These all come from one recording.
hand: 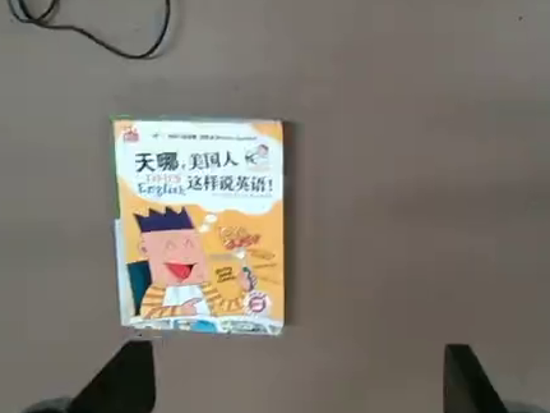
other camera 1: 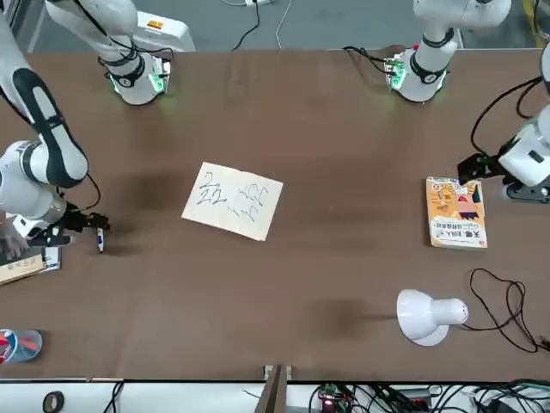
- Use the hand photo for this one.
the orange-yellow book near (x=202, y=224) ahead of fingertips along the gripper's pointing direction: 14.6 inches
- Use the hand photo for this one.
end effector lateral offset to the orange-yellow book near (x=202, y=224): left: 5.2 inches
